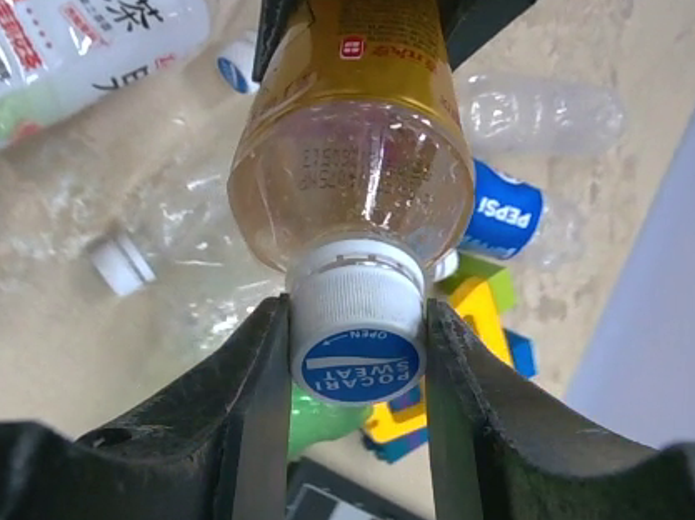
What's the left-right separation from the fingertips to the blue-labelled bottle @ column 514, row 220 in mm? right 112
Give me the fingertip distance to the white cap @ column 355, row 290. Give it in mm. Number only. 19
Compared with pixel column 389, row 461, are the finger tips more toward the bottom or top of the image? top
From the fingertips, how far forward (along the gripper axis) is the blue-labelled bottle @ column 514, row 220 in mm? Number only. 245
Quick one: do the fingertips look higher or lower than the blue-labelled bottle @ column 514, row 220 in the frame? lower
